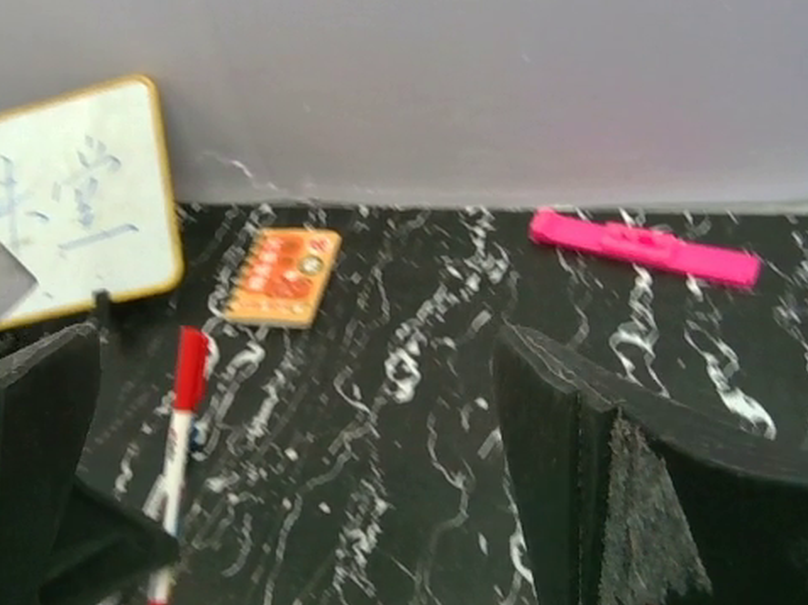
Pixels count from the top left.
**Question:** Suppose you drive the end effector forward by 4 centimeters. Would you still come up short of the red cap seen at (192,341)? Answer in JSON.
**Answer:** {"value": true}

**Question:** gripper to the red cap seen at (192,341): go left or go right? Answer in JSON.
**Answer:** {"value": "left"}

